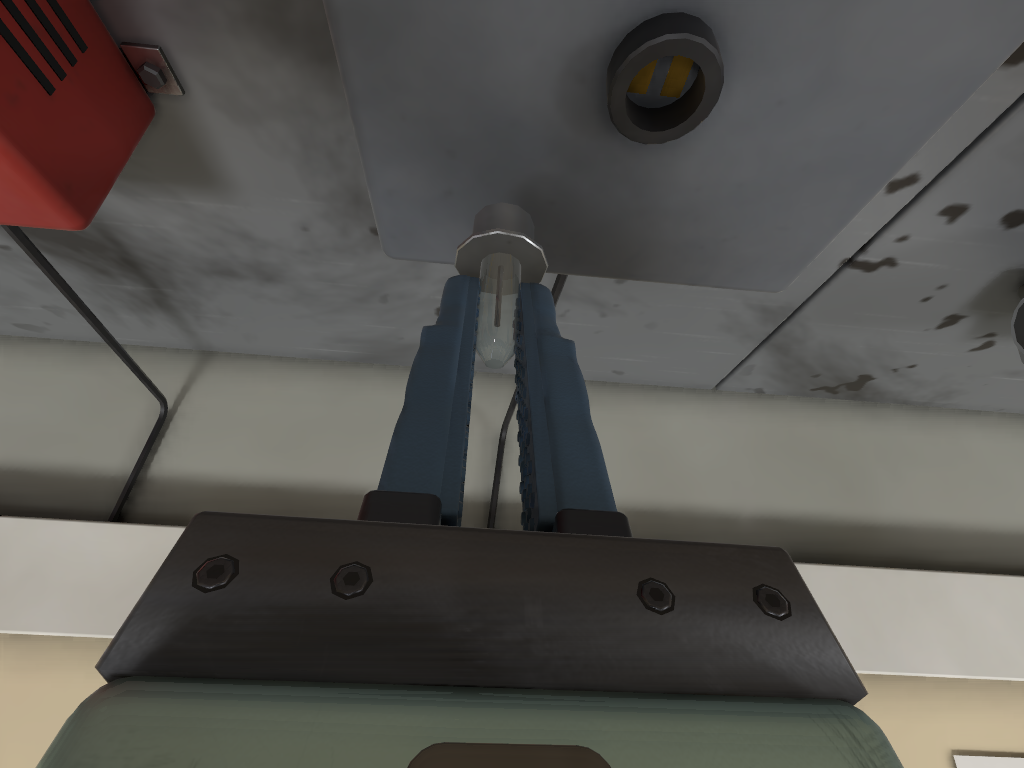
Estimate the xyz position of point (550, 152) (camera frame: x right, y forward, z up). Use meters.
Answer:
(0.016, 0.203, 0.099)

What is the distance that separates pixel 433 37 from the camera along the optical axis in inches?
6.49

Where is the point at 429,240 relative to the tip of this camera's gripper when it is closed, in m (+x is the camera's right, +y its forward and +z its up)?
(-0.039, 0.088, 0.048)

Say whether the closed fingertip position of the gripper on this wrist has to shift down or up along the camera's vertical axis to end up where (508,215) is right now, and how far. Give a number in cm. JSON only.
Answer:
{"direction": "up", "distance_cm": 2.7}

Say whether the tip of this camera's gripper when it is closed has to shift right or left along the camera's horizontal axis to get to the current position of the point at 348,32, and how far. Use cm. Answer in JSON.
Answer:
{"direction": "left", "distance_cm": 5.2}

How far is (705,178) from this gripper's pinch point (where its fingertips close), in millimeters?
120

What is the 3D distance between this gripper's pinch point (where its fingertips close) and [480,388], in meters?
0.454

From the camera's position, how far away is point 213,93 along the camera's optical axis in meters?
0.300

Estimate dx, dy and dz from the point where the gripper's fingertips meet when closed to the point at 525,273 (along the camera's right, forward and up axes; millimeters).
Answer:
(10, -2, 9)

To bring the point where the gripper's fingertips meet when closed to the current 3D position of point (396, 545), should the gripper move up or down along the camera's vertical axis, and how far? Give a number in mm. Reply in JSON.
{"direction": "down", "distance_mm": 49}

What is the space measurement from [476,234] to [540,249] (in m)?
0.021

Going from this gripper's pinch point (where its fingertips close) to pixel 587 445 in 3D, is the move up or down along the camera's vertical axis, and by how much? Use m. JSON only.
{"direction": "down", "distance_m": 0.041}

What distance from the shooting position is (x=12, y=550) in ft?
1.475

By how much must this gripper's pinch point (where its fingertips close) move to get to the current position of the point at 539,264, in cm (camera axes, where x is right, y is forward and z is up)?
(1.4, -0.6, 1.1)

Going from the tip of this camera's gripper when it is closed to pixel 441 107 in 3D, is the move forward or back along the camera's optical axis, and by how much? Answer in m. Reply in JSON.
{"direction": "forward", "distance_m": 0.022}

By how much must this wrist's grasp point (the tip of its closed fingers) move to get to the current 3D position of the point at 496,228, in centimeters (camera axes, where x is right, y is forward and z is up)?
(0.0, -1.8, 2.0)

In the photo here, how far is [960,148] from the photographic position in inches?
12.23

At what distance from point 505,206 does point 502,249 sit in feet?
0.056

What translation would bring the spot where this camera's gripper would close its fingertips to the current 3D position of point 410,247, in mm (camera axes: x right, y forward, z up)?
(-50, 93, 46)

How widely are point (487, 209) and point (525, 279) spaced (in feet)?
0.087
